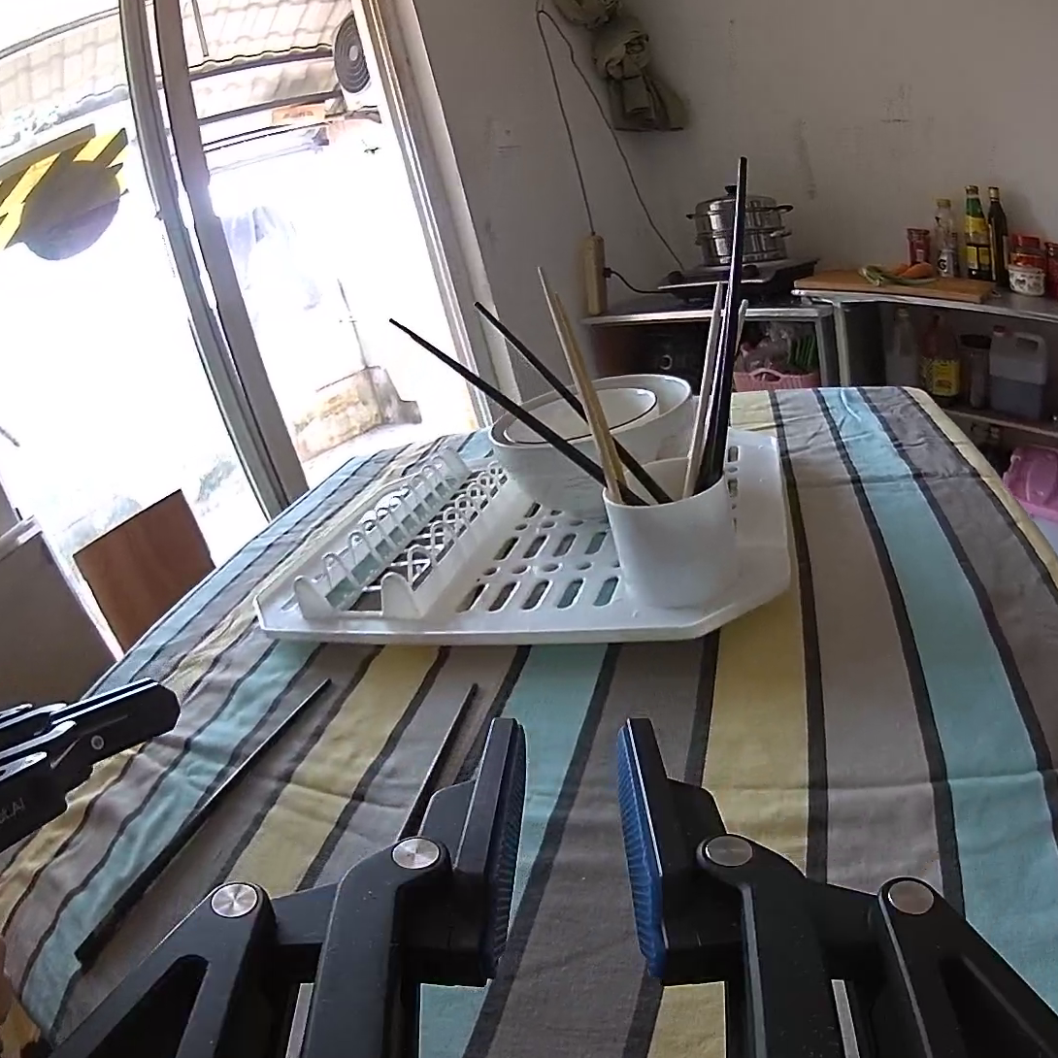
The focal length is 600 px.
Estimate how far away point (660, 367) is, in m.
1.65
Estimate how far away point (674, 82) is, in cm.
135.4
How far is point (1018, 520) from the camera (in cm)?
31.8
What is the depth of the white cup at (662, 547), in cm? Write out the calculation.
Actual span ≈ 6.4 cm
Endpoints: (617, 553), (737, 539)
Span in the image = √((737 − 617)² + (553 − 539)²) = 121 px
Distance from the camera = focal length × actual span / span in the image = 600 × 6.4 / 121 = 31.7 cm
